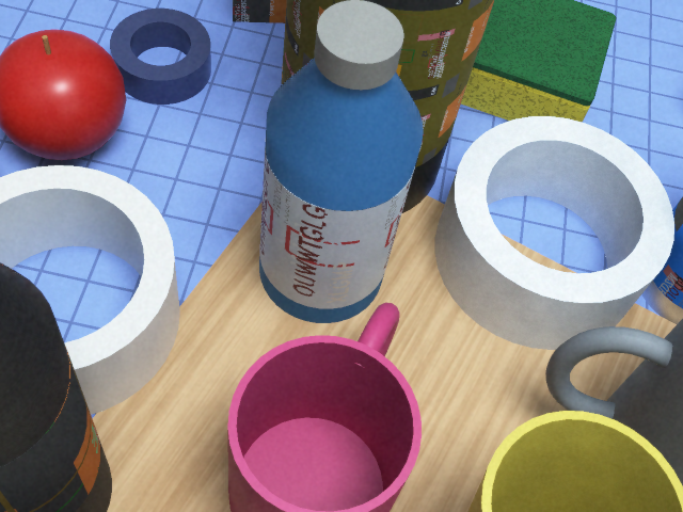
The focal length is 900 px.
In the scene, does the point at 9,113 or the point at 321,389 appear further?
the point at 9,113

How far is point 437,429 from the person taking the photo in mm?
407

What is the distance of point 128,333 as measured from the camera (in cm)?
36.4

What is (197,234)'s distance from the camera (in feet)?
1.48

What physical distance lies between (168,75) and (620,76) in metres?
0.27

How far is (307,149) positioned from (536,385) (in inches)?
6.78

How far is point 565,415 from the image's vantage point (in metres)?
0.29

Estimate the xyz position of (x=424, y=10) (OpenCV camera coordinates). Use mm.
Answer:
(31, -93, 339)

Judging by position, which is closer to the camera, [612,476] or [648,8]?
[612,476]

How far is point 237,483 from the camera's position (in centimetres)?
32.4

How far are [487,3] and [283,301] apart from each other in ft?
0.53

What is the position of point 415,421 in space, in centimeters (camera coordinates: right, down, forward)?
(2.7, 5.9, 32.2)

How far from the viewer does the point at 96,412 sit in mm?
394

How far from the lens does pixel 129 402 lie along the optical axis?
0.40m

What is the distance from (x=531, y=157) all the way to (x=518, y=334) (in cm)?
9.1

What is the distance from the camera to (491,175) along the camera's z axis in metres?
0.44
